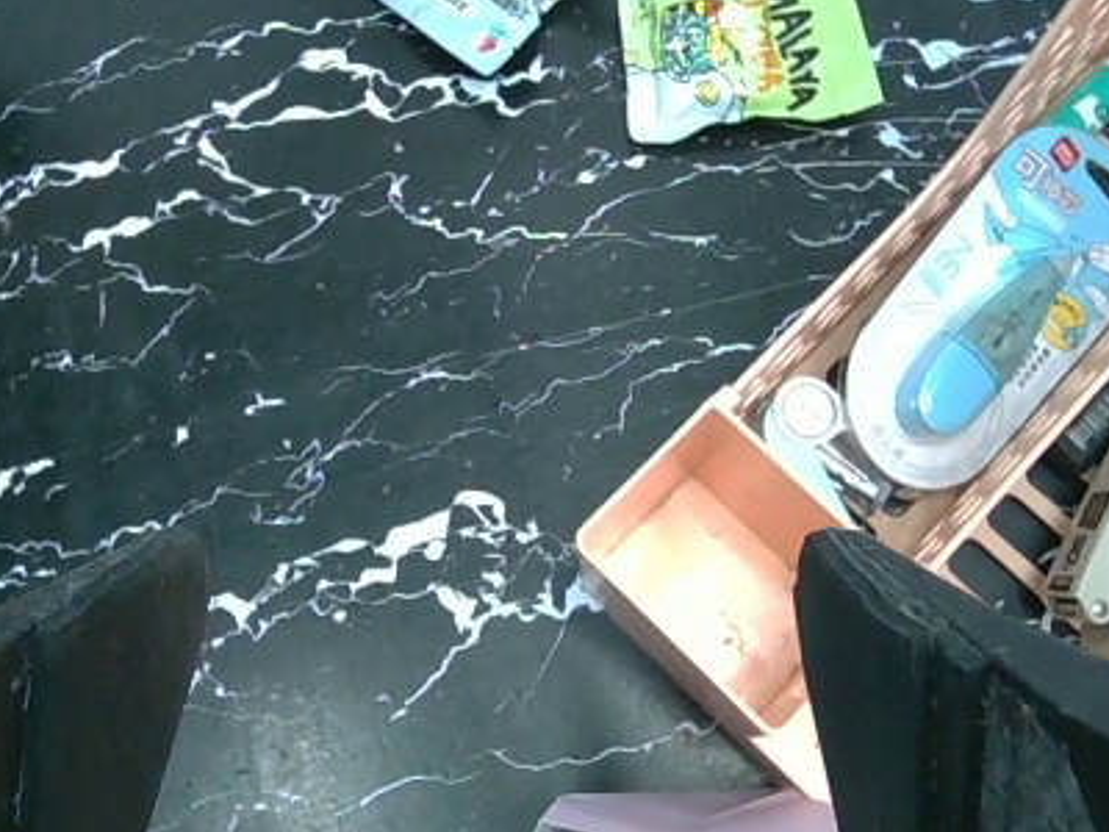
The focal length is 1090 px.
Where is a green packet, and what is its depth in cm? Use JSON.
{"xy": [772, 48], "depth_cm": 45.5}
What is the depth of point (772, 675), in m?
0.397
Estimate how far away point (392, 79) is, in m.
0.476
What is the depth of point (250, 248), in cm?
45.5
